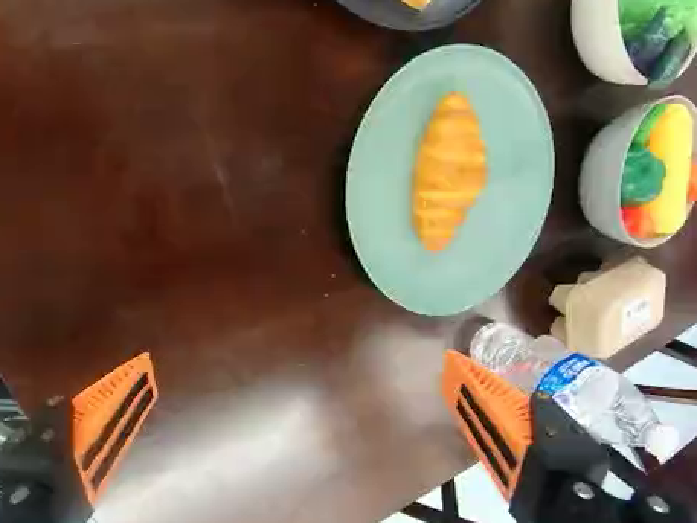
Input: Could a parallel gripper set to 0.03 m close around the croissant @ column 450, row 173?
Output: no
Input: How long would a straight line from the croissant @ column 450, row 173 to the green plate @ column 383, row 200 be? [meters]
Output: 0.063 m
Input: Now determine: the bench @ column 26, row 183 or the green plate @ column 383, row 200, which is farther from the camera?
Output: the green plate
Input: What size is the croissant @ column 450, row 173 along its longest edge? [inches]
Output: 5.6 in
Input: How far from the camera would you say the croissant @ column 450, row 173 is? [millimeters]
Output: 331 mm
